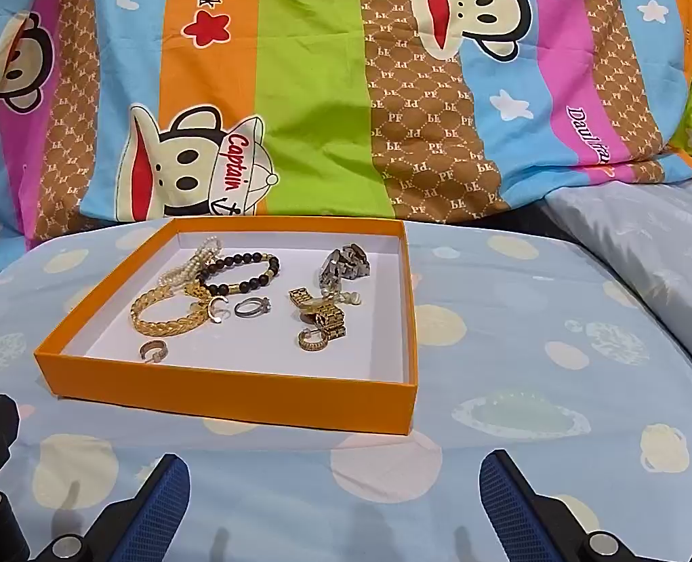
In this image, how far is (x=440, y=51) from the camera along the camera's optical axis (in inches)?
21.43

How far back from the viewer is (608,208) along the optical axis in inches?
15.90

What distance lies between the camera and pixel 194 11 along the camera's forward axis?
19.19 inches

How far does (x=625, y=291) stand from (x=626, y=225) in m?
0.09

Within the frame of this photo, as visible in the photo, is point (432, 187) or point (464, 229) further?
point (432, 187)

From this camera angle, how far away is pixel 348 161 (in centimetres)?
52.5

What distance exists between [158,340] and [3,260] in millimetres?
487

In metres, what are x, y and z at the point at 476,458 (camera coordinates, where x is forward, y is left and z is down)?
(0.171, -0.060, 0.079)

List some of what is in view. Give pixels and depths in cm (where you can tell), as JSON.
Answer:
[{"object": "small gold ring", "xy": [152, 350]}, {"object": "gold chain bracelet", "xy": [164, 318]}, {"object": "silver ring", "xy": [253, 306]}, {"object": "gold watch", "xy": [323, 318], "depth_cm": 26.2}, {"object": "silver watch", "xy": [347, 265], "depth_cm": 32.1}, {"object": "orange shallow box", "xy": [232, 392], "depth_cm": 18.1}]

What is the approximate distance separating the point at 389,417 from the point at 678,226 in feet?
1.46

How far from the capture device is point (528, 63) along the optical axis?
0.55 metres

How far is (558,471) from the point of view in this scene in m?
0.16

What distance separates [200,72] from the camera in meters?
0.50

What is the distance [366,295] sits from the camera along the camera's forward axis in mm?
298

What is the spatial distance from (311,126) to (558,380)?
1.401 ft

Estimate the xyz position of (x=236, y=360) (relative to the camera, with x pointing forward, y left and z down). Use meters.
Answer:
(0.233, 0.063, 0.045)

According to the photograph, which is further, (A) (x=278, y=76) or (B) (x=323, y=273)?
(A) (x=278, y=76)

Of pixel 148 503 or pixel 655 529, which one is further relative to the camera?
pixel 655 529
